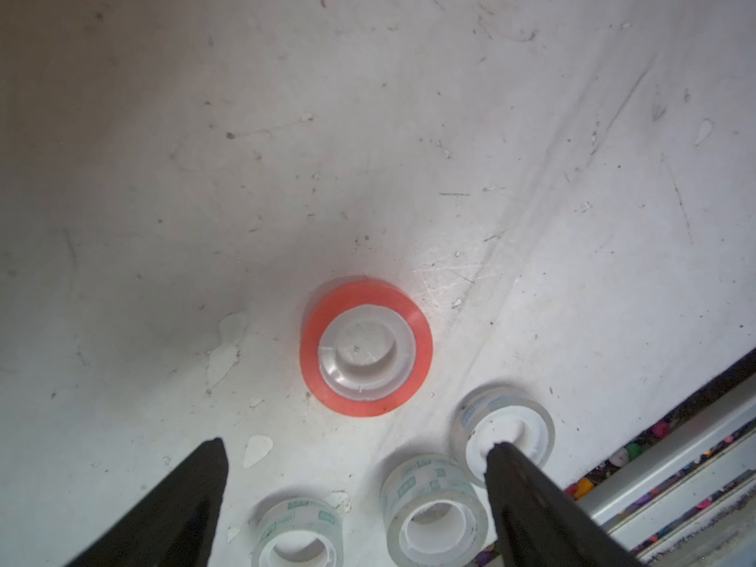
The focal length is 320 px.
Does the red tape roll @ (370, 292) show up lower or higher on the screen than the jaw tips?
higher
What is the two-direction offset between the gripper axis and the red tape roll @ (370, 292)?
0.1 inches right; 1.1 inches up
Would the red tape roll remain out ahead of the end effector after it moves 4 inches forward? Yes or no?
no
